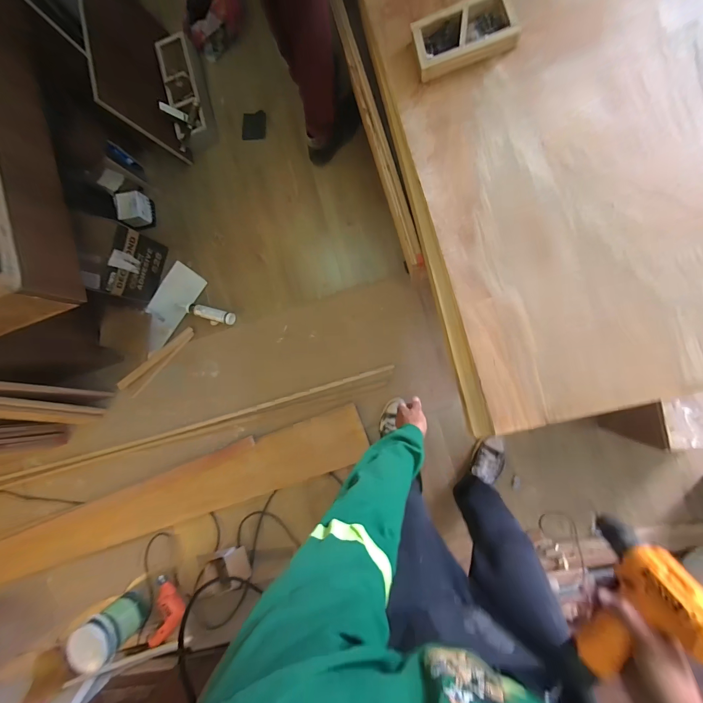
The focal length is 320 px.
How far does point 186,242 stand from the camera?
1.397 m

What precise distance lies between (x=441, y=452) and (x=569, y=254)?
778mm

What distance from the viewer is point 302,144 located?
4.165 feet

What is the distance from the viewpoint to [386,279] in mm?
1251

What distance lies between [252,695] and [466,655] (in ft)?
0.606

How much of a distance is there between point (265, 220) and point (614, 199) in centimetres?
113.5

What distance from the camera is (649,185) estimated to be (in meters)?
0.653

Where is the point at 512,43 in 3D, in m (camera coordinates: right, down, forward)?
(0.350, -0.669, 0.700)

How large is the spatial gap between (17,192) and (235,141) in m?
0.854

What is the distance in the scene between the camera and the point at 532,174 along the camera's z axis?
0.708 meters

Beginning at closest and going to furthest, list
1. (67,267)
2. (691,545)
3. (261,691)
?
(261,691) → (67,267) → (691,545)

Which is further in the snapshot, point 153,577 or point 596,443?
point 153,577

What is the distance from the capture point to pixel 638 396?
65.0 cm

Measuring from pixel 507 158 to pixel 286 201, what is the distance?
2.842ft

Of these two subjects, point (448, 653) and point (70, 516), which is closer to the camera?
point (448, 653)

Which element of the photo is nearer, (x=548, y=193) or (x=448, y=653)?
(x=448, y=653)

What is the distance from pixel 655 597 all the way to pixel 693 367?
46.5 cm

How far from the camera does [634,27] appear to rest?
646 mm

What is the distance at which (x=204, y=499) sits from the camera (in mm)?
1400

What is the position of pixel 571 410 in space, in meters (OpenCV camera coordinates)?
(0.456, 0.122, 0.668)

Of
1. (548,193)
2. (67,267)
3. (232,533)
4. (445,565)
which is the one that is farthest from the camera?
(232,533)

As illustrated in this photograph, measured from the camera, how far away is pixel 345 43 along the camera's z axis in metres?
0.872

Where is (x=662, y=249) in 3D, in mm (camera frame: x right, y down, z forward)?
(622, -204, 645)
